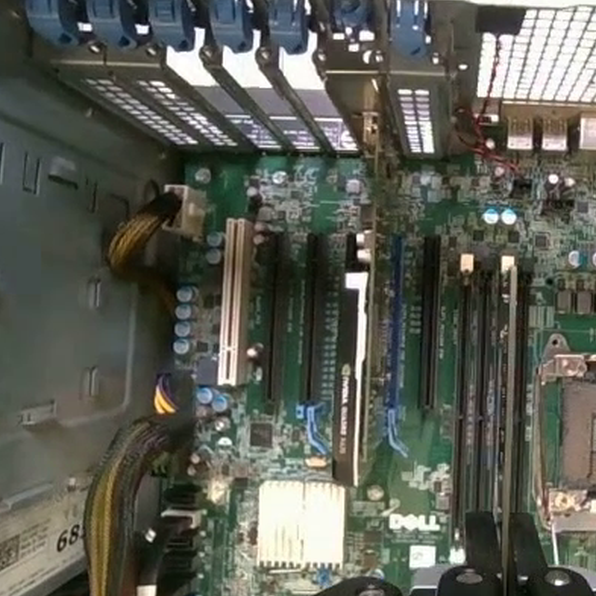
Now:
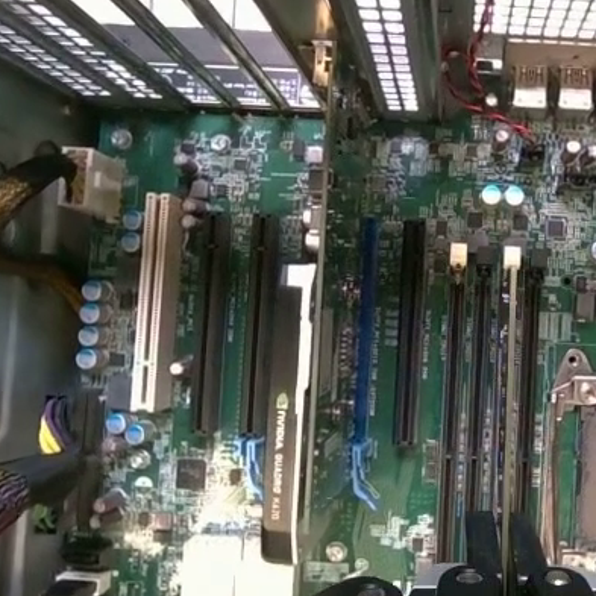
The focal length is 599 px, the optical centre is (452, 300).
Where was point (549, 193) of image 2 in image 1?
[536, 214]
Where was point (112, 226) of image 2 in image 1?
[196, 244]
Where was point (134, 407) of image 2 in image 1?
[220, 382]
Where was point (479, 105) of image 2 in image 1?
[481, 147]
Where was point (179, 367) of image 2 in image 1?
[254, 352]
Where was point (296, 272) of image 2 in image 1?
[352, 278]
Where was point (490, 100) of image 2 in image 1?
[489, 144]
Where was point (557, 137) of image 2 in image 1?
[541, 170]
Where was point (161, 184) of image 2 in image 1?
[234, 210]
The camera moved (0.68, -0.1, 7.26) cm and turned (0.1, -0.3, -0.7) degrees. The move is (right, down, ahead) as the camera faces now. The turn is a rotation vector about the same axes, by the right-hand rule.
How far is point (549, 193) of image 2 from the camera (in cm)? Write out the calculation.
Same point in image 1: (536, 214)
Lens distortion: small
With the camera's turn undone = (536, 214) rotated by (-0.1, 0.3, 0.7) degrees = (540, 216)
Disparity in y = 216 − 193 = 23 px
Pixels from centre = 216 − 300 = -84 px
Depth = (focal length × move down − pixels from centre × move ahead) ÷ disparity = (599 × (-0.1) − (-84) × 7.26) ÷ 23 = (-59.9 − (-609.84)) ÷ 23 = 549.94 ÷ 23 = 23.9 cm
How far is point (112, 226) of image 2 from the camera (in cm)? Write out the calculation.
Same point in image 1: (196, 244)
Lens distortion: small
With the camera's turn undone = (196, 244) rotated by (-0.1, 0.3, 0.7) degrees = (200, 242)
Disparity in x = 200 − 112 = 88 px
Pixels from centre = 200 − 452 = -252 px
Depth = (focal length × move right − pixels from centre × move ahead) ÷ disparity = (599 × 0.68 − (-252) × 7.26) ÷ 88 = (407.32 − (-1829.52)) ÷ 88 = 2236.84 ÷ 88 = 25.4 cm
